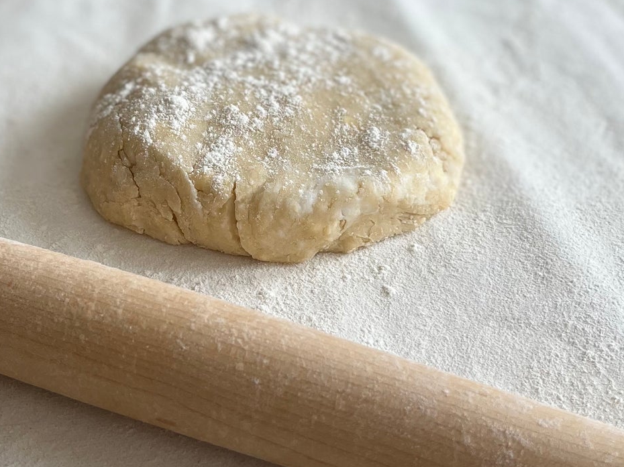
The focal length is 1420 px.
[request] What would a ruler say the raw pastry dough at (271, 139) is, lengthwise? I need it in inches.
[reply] 5.1 in
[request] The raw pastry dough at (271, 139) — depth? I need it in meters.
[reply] 0.494 m
